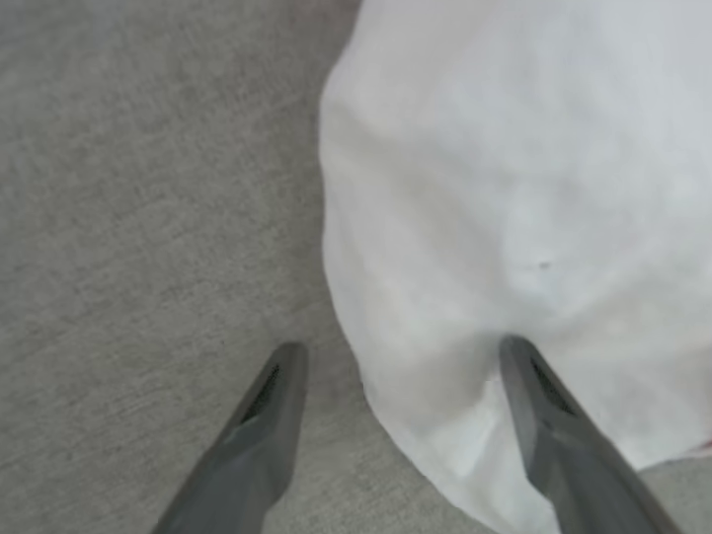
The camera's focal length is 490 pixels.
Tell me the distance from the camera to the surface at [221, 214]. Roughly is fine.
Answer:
It's roughly 11 cm from the lens.
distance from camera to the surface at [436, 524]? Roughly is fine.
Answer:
Close to 13 cm.
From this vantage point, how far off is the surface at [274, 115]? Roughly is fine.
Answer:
11 cm from the camera.
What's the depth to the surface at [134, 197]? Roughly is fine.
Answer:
Roughly 11 cm from the viewpoint.
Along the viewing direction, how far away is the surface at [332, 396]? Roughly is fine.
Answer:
About 12 cm from the camera.
